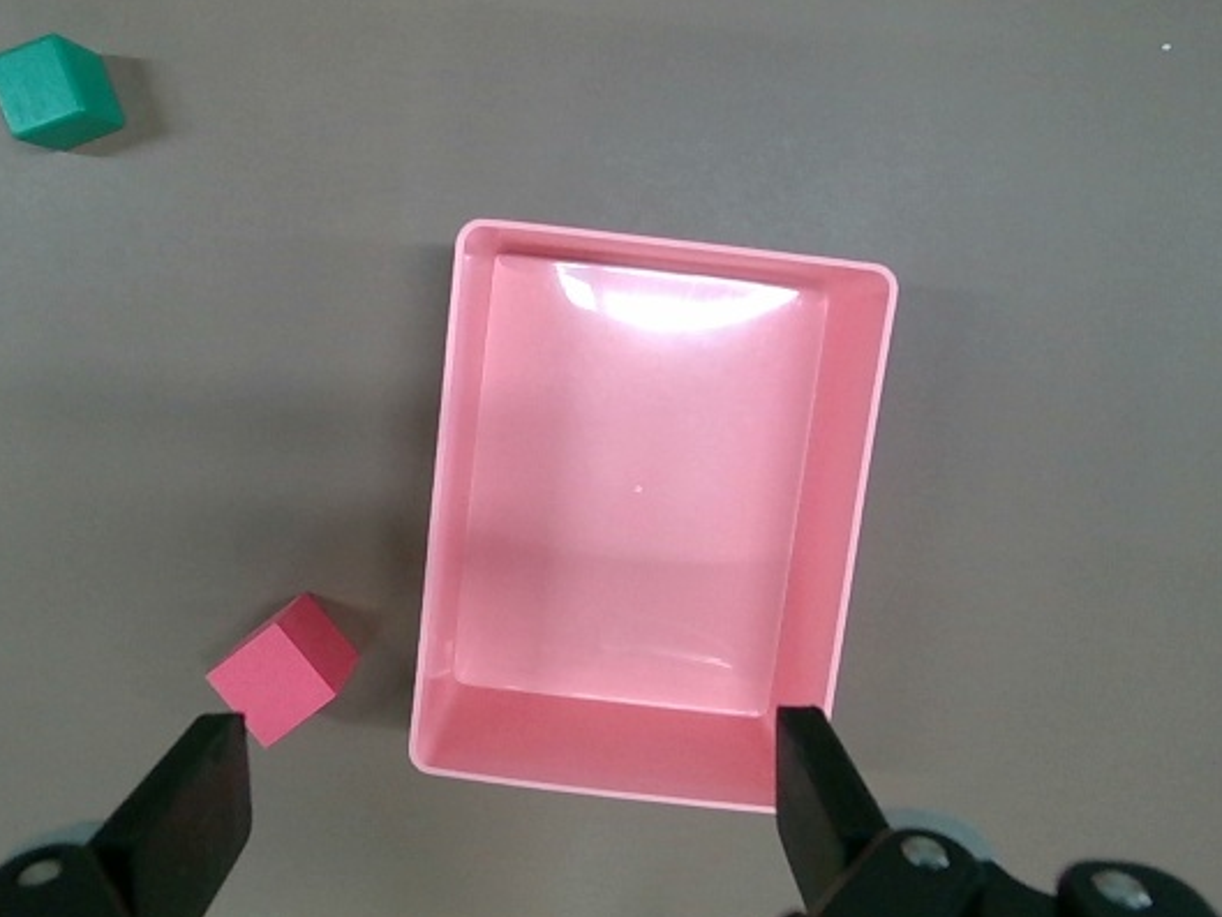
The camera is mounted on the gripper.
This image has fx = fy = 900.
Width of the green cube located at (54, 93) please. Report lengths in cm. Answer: 6.5 centimeters
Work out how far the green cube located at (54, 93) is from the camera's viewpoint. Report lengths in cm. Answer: 52.8 centimeters
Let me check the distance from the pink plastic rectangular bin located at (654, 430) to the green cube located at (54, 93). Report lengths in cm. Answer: 42.0 centimeters
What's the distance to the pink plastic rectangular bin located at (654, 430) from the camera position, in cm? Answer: 58.9 centimeters
